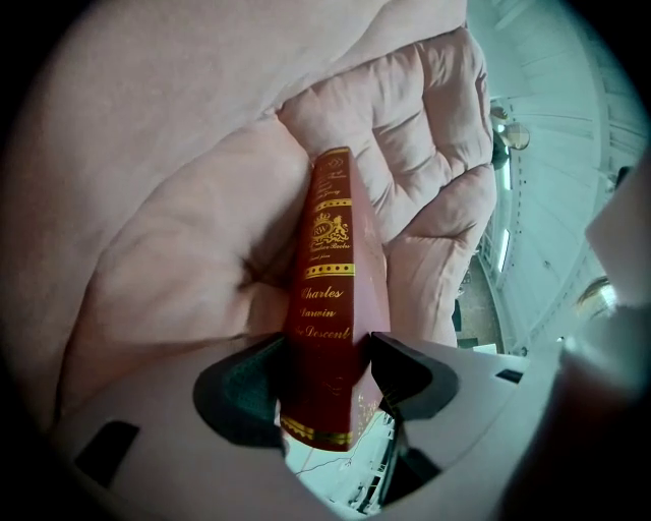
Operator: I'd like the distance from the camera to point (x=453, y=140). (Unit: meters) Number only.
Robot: 0.222
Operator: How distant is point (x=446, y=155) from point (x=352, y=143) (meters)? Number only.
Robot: 0.245
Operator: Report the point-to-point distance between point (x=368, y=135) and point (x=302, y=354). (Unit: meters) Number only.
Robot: 0.288
